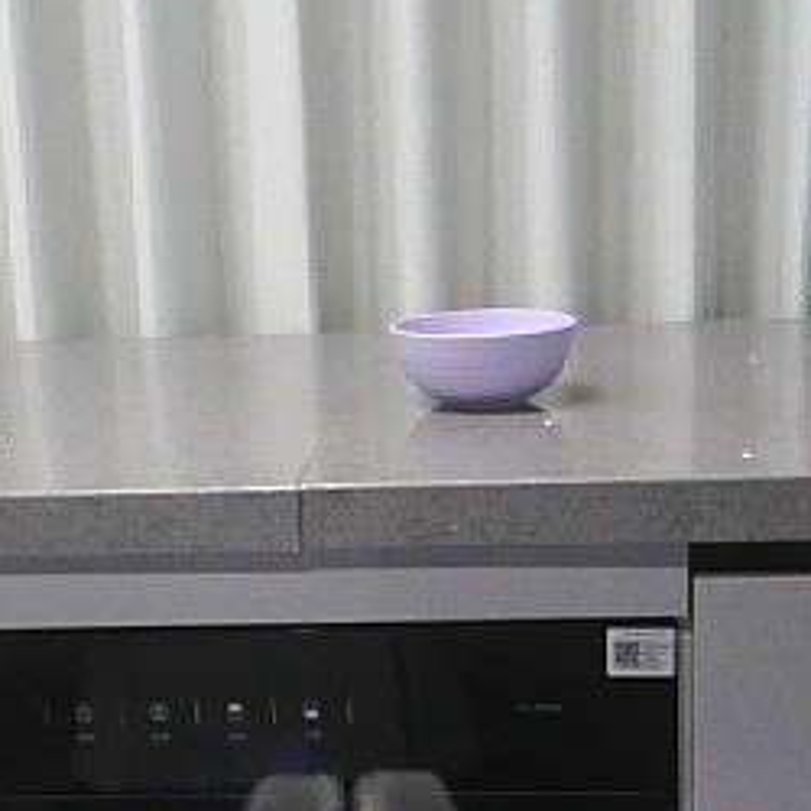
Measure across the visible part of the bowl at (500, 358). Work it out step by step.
True size: about 11.5 cm
Edge pixels: (400, 358), (566, 358)
Size in the image = 566 - 400 = 166 px
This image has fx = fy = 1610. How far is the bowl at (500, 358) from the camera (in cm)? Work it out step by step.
Depth = focal length * true size / size in the image = 1610 * 11.5 / 166 = 111.5 cm
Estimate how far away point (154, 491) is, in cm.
94.8
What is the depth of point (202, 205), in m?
1.58
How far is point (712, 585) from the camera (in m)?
0.94
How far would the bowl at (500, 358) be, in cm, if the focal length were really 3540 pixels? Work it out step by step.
Depth = focal length * true size / size in the image = 3540 * 11.5 / 166 = 245.2 cm
